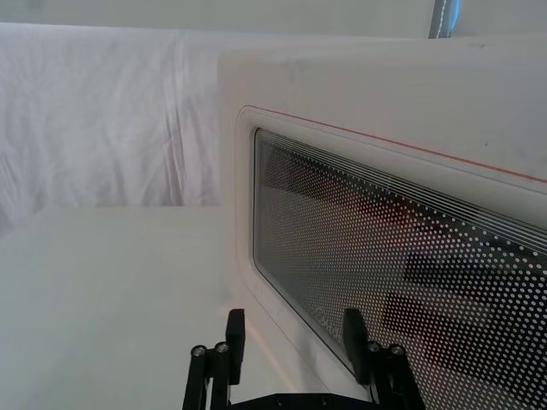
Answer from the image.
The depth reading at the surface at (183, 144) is 0.663 m.
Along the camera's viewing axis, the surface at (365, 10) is 0.828 m out.
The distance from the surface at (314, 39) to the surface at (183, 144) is 0.315 m.
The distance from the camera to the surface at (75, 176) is 0.664 m.
